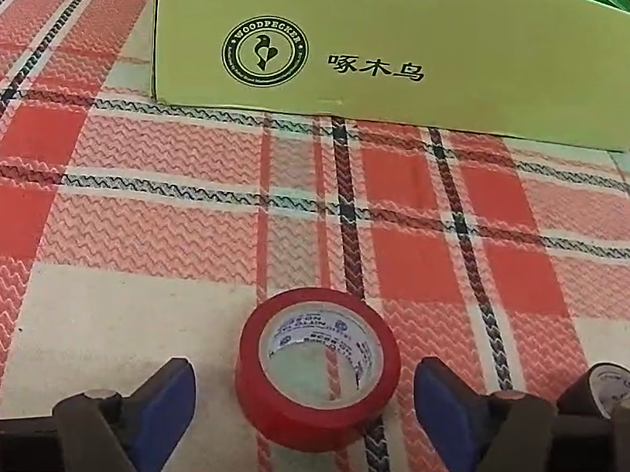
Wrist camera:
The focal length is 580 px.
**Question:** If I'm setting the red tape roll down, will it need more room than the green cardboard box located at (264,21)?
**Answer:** no

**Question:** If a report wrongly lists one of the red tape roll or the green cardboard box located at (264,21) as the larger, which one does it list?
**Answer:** the red tape roll

